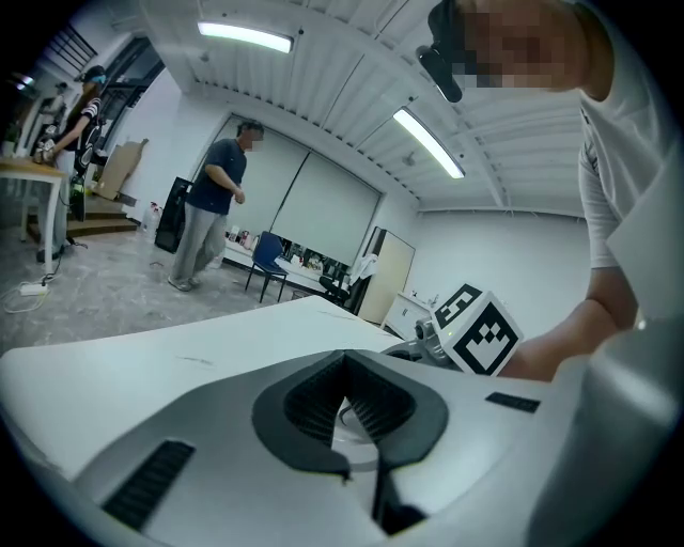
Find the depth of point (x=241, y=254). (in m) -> 2.63 metres
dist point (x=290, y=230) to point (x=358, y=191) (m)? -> 1.71 metres
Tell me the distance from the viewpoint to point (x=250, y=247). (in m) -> 2.68 metres
